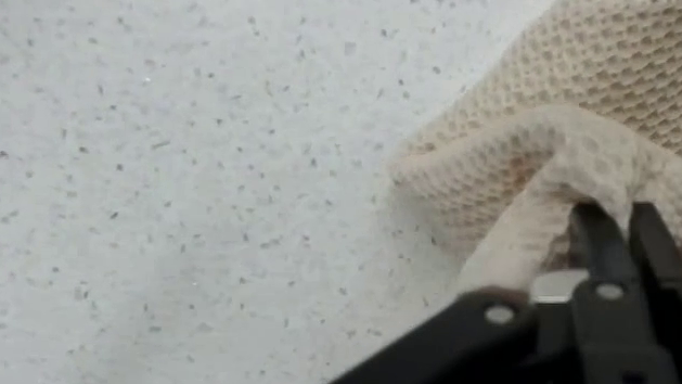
Seen from the camera, the point at (168, 90) lies at a depth of 11 inches.
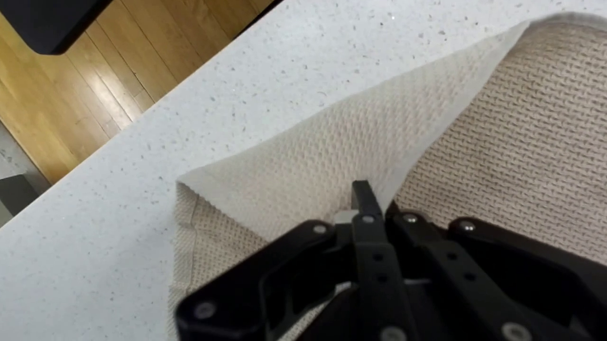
Seen from the camera, the point at (372, 210) lies at a depth of 5 inches.
